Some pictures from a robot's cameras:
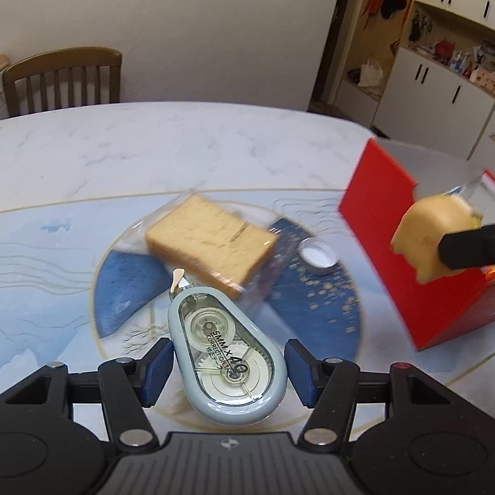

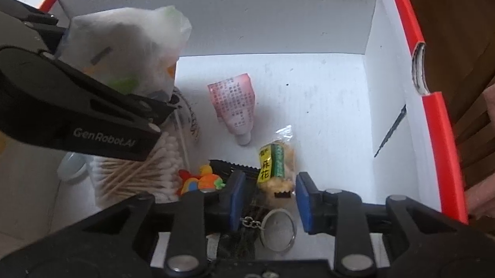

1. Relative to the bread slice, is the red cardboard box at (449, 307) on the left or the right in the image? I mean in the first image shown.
right
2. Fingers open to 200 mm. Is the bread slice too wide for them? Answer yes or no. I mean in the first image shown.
no
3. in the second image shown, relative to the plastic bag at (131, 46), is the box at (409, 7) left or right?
right
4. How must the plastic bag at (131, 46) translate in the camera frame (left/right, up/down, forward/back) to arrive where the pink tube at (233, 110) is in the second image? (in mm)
54 right, 36 down and 46 forward
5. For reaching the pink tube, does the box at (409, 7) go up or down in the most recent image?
down
